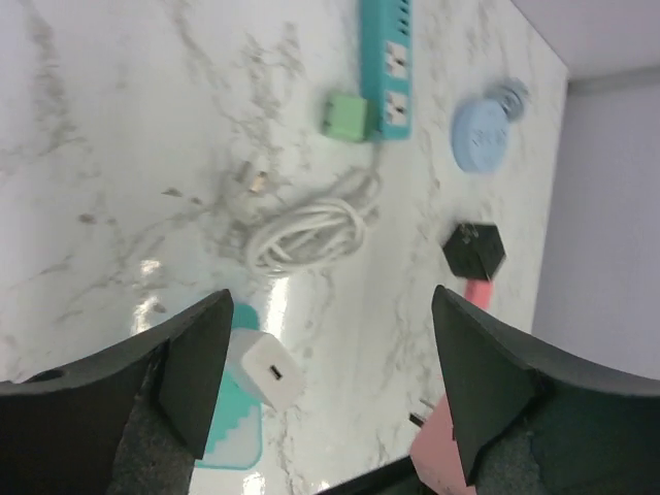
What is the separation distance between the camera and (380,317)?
499 millimetres

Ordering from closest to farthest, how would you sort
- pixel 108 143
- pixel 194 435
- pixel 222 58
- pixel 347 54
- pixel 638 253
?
pixel 194 435, pixel 108 143, pixel 222 58, pixel 347 54, pixel 638 253

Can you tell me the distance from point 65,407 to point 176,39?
0.315 metres

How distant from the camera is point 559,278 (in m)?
0.858

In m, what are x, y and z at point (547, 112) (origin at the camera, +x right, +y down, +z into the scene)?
(0.406, -0.262, 0.771)

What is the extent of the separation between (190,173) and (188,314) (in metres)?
0.233

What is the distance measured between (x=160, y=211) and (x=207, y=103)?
9.5 centimetres

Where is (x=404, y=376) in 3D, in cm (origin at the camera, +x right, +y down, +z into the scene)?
(9.3, 17.4, 54.7)

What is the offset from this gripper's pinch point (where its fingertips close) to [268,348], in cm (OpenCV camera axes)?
(-4.6, 5.1, 13.5)

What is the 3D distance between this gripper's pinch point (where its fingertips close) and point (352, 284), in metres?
0.311

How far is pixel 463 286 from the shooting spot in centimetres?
62.7

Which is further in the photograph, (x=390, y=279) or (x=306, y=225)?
(x=390, y=279)

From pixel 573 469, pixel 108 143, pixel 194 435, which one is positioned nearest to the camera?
pixel 573 469

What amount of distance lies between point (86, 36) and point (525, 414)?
1.063ft

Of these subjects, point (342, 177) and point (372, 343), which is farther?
point (372, 343)

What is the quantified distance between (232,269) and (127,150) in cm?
12.6

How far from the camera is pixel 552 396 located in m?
0.067

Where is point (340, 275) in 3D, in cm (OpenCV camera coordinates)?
(0.5, 2.9, 44.5)

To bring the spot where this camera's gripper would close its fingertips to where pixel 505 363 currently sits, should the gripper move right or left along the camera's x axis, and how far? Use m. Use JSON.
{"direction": "right", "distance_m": 0.038}

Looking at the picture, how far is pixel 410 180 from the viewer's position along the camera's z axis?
1.672 feet

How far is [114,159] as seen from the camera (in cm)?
28.3

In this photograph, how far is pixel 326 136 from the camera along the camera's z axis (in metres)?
0.409

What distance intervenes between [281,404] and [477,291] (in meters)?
0.428

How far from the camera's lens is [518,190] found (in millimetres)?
723

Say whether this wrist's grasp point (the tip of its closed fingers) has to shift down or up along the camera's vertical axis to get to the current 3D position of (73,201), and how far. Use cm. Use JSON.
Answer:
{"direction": "up", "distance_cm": 5.1}

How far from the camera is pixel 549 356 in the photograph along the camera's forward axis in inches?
3.34

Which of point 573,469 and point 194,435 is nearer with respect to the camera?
point 573,469
